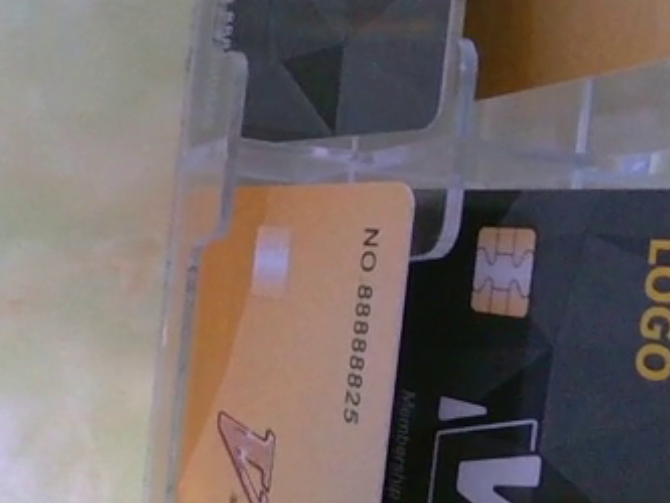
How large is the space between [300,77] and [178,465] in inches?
2.65

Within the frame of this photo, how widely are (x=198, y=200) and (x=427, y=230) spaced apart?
0.145 ft

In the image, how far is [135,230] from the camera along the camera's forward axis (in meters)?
0.137

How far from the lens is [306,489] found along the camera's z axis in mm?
107

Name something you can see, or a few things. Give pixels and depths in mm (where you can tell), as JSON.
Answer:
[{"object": "clear rack", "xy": [204, 103]}, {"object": "gold credit card", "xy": [296, 405], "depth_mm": 111}]

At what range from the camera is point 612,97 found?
100 millimetres

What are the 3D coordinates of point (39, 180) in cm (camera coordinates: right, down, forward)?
(-5.2, -1.2, 13.3)

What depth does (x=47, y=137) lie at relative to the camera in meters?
0.134

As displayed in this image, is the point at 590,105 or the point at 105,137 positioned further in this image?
the point at 105,137

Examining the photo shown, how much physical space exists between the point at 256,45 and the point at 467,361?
0.194ft

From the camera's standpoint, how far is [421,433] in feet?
0.349

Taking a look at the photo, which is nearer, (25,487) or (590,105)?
(590,105)

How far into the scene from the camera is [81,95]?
0.135m

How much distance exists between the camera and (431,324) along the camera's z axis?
4.22 inches

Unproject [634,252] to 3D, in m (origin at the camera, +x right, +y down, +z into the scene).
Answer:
(0.033, 0.000, 0.089)

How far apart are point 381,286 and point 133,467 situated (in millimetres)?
66

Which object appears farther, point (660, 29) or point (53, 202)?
point (53, 202)

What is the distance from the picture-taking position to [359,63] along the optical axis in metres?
0.108
